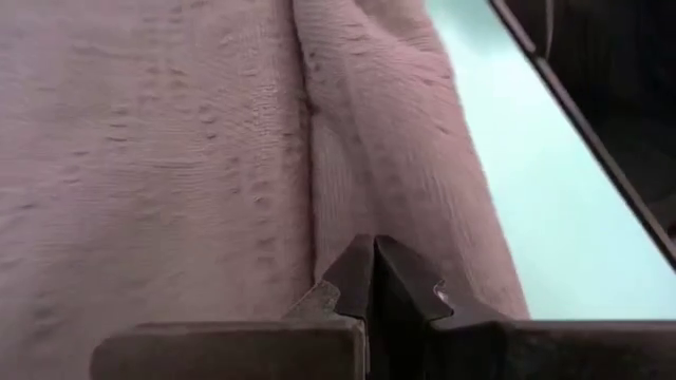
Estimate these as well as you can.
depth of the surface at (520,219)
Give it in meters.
roughly 0.170 meters
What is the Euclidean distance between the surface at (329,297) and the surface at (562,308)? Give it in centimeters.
roughly 14.6 centimeters
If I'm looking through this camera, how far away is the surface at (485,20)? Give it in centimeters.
roughly 21.2 centimeters
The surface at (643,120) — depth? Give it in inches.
roughly 22.7 inches
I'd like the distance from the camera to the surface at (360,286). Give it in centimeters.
roughly 7.1 centimeters
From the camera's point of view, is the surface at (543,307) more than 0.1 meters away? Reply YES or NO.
YES
